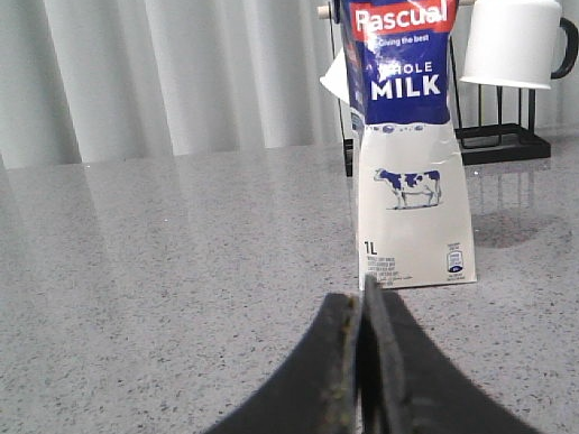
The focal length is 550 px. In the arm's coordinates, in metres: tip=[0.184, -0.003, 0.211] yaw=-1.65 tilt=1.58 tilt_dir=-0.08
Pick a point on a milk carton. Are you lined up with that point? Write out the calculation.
Milk carton: pixel (415, 240)
Spot straight below the gripper: below the image
Offset right in the image: about 0.037 m
Offset up in the image: about 0.212 m
Image right, in the arm's axes = (cos(yaw), sin(yaw)) = (cos(-1.65), sin(-1.65)) = (-0.079, -0.997)
Image up, in the arm's axes = (-sin(yaw), cos(yaw)) = (0.997, -0.079)
Move = offset right * image right + offset up * image up = 0.037 * (-0.079, -0.997) + 0.212 * (0.997, -0.079) = (0.208, -0.054) m
Goal = tip + move = (0.184, -0.003) + (0.208, -0.054) = (0.392, -0.057) m
Distance to move = sqrt(0.208^2 + (-0.054)^2) = 0.215 m
Lined up (within 0.02 m)? 0.215 >= 0.02, so no
